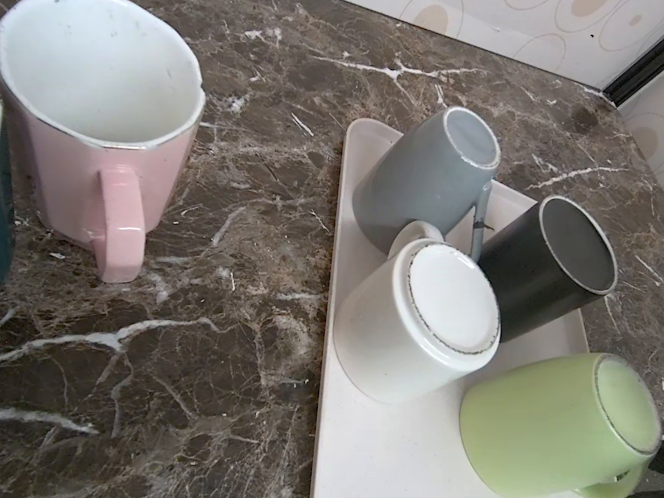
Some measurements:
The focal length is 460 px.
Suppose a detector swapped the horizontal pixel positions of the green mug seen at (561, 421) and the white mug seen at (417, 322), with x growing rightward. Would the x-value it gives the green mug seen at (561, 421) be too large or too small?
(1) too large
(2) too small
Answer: 2
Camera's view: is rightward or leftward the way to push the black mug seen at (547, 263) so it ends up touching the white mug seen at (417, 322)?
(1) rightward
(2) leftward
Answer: 2
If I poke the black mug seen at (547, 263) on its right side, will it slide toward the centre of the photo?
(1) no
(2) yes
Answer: 2
